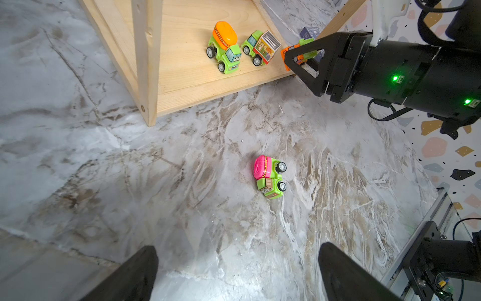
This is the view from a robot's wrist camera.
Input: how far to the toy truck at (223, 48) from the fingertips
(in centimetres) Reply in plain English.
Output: About 21.5 cm straight-line.
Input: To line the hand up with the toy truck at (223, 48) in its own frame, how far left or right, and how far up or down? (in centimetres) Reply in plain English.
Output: It's 1.8 cm left and 10.6 cm up.
